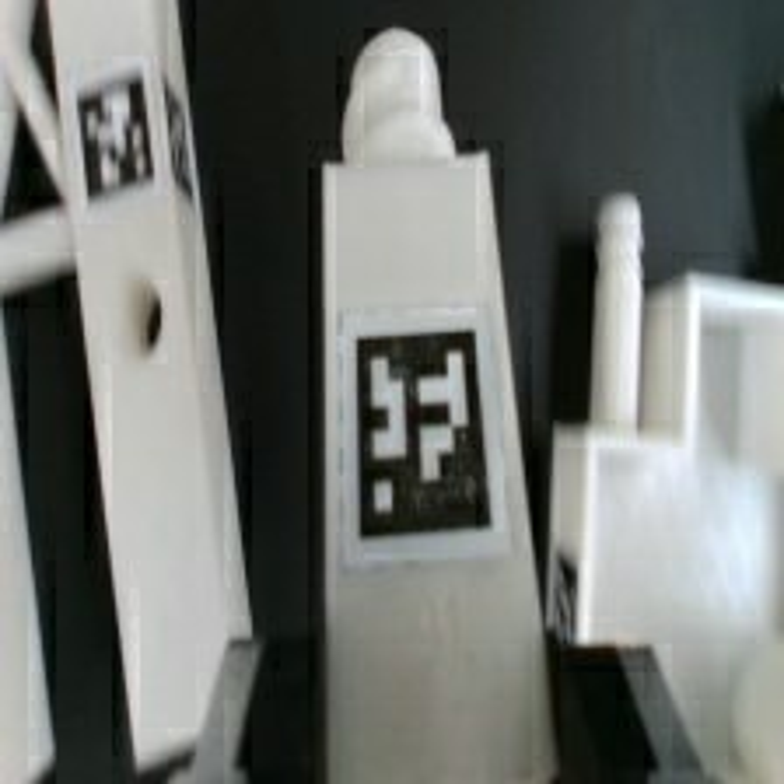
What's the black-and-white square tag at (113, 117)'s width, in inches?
0.8 inches
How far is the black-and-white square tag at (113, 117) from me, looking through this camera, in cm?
16.5 centimetres
